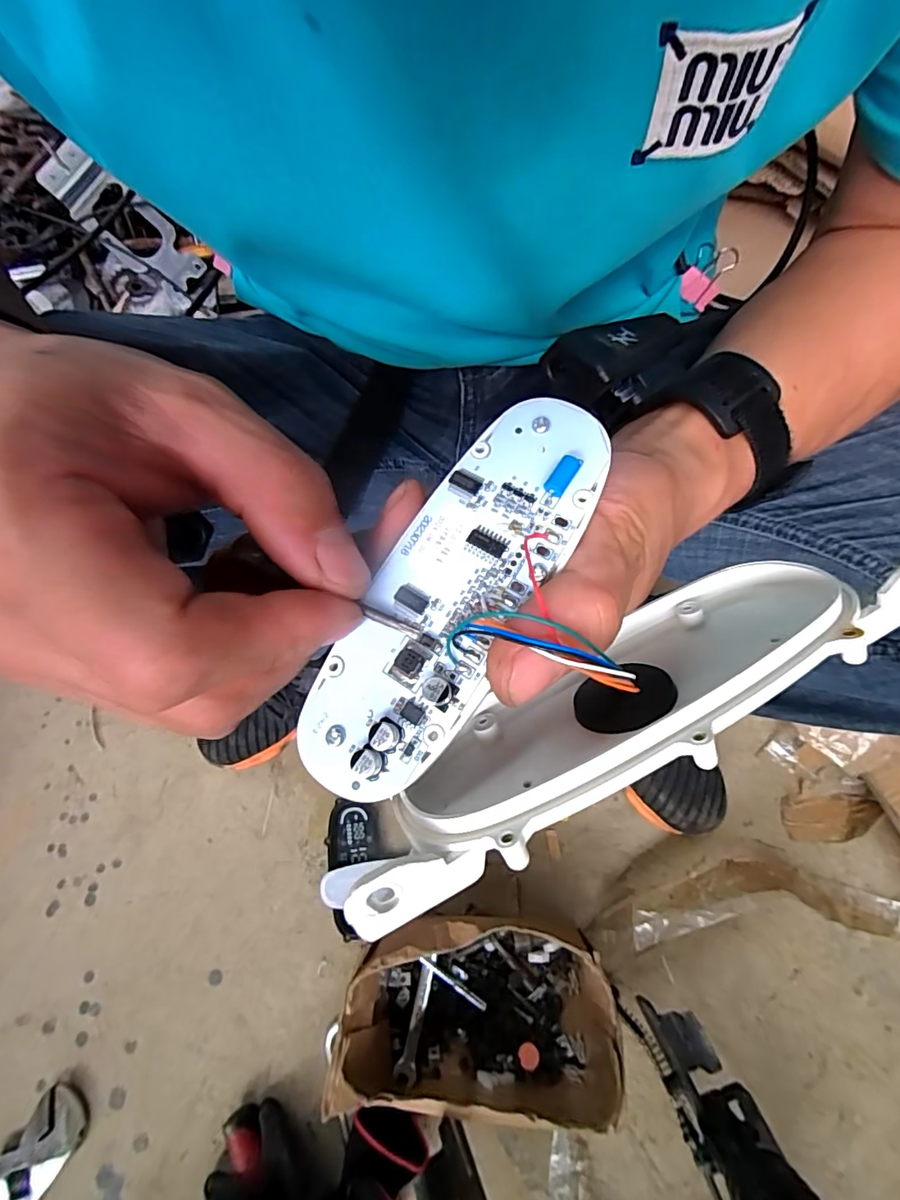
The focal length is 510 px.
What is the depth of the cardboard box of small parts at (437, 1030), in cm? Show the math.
Opposite edges: (330, 1029), (622, 1029)
True size ≈ 26.0 cm
Apparent size = 622 - 330 = 292 px
Distance = focal length · true size / apparent size = 510 · 26.0 / 292 = 45.4 cm
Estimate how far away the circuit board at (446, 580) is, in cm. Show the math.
Opposite edges: (570, 404), (334, 795)
True size ≈ 11.4 cm
Apparent size = √((570 - 334)² + (795 - 404)²) = 457 px
Distance = focal length · true size / apparent size = 510 · 11.4 / 457 = 12.7 cm
